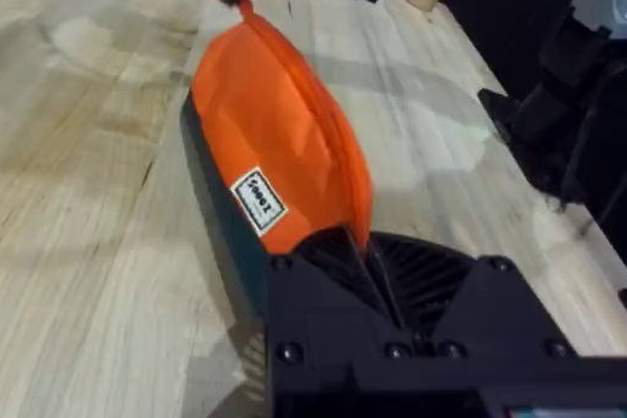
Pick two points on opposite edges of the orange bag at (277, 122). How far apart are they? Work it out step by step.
True span ≈ 7.0 cm
Edge pixels: (214, 159), (328, 93)
Span in pixels = sqrt((328 - 214)^2 + (159 - 93)^2) = 132 px
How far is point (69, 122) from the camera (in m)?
0.302
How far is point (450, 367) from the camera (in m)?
0.105
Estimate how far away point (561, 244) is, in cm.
40.8
